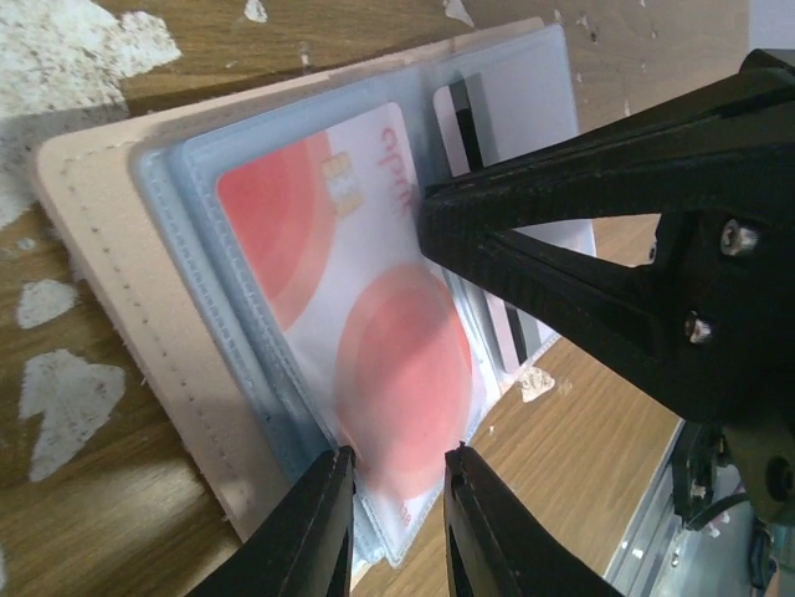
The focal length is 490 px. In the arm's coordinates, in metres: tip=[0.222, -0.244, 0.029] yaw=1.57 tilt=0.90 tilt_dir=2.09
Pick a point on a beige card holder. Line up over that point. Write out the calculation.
Beige card holder: at (90, 195)
Where the gripper would land: (355, 463)
Offset right in the image ≈ -0.047 m
Offset up in the image ≈ 0.051 m
Image right, in the arm's axes = (cos(yaw), sin(yaw)) = (cos(1.57), sin(1.57)) = (0.001, 1.000)
Image up, in the arm's axes = (-sin(yaw), cos(yaw)) = (-1.000, 0.001)
Move = offset right × image right + offset up × image up = -0.047 × (0.001, 1.000) + 0.051 × (-1.000, 0.001) = (-0.051, -0.047) m
Target = tip + move = (0.222, -0.244) + (-0.051, -0.047) = (0.171, -0.291) m
Length of the move = √((-0.051)² + (-0.047)²) = 0.069 m
Already lined up (within 0.02 m)? 0.069 ≥ 0.02, so no
